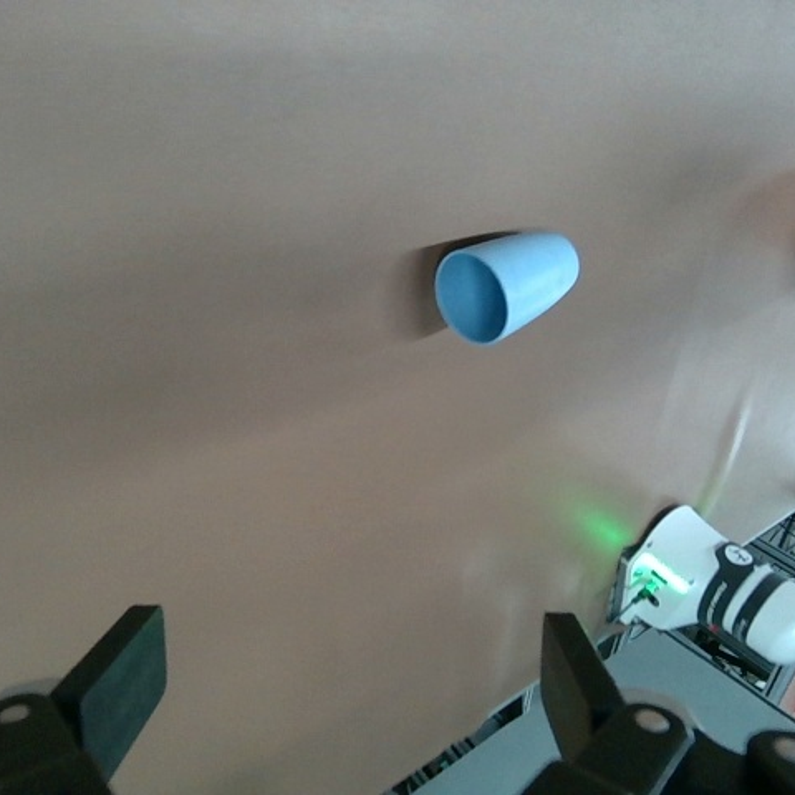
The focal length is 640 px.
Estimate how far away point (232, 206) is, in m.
0.398
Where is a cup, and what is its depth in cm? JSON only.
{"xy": [510, 285], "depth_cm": 47.2}
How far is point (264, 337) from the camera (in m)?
0.450
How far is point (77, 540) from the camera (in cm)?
43.1
